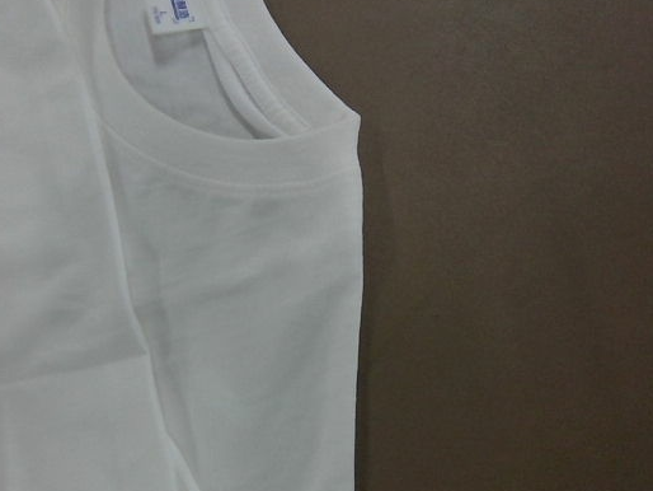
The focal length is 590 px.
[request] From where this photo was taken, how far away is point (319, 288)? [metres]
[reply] roughly 0.236 metres
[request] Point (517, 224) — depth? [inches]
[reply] roughly 9.2 inches
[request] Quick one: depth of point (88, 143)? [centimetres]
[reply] roughly 26.2 centimetres
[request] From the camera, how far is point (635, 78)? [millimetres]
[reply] roughly 241 millimetres
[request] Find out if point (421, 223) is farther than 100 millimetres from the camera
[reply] yes
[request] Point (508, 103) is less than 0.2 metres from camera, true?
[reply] no
